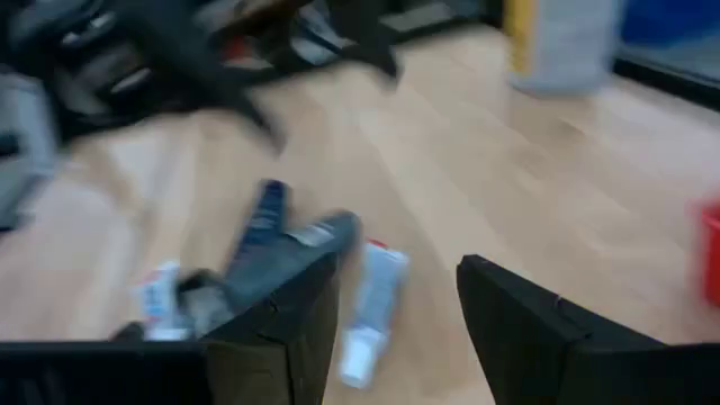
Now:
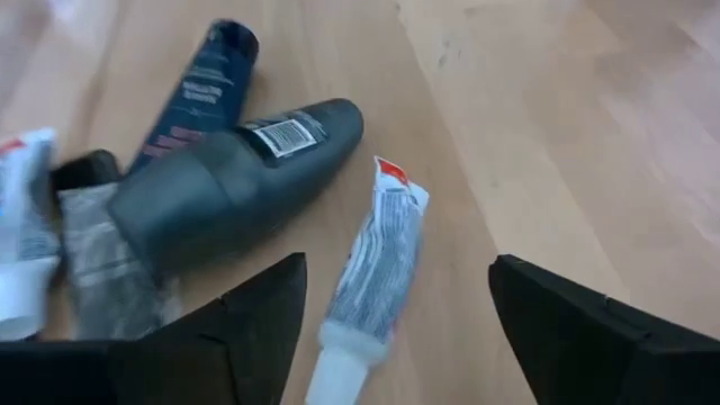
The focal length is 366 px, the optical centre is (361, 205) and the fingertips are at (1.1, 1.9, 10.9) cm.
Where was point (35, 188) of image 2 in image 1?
[173, 293]
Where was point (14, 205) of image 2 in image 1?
[165, 302]
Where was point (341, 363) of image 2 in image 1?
[359, 347]
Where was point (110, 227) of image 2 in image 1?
[220, 305]
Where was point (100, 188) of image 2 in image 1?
[208, 287]
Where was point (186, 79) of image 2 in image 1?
[252, 218]
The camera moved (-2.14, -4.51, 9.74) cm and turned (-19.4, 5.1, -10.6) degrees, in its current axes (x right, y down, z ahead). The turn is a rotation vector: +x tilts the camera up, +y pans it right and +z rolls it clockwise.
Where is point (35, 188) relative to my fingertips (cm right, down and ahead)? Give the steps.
Match in image 1: (173, 293)
Lens distortion: small
With the camera's turn undone = (173, 293) rotated by (19.4, -5.1, 10.6) degrees = (129, 128)
Disparity in x = 129 - 35 = 94 px
Pixels from centre = 129 - 361 = -232 px
Depth = (focal length * move right - pixels from centre * move ahead) / disparity = (366 * (-2.14) - (-232) * 9.74) / 94 = (-783.24 - (-2259.68)) / 94 = 1476.44 / 94 = 15.7 cm
Right of the camera: about -14.2 cm
Down from the camera: about -0.7 cm
Offset = (right, down, depth) - fingertips = (-14.2, -0.7, 15.7) - (1.1, 1.9, 10.9) = (-15.3, -2.6, 4.8) cm
Would the fingertips close on that exact spot? no
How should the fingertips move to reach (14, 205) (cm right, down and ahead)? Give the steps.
Match in image 1: (165, 302)
Lens distortion: small
With the camera's turn undone = (165, 302) rotated by (19.4, -5.1, 10.6) degrees = (121, 136)
Disparity in x = 121 - 14 = 107 px
Pixels from centre = 121 - 361 = -240 px
Depth = (focal length * move right - pixels from centre * move ahead) / disparity = (366 * (-2.14) - (-240) * 9.74) / 107 = (-783.24 - (-2337.6)) / 107 = 1554.36 / 107 = 14.5 cm
Right of the camera: about -13.9 cm
Down from the camera: about 0.0 cm
Offset = (right, down, depth) - fingertips = (-13.9, 0.0, 14.5) - (1.1, 1.9, 10.9) = (-15.0, -1.9, 3.6) cm
Would the fingertips close on that exact spot? no
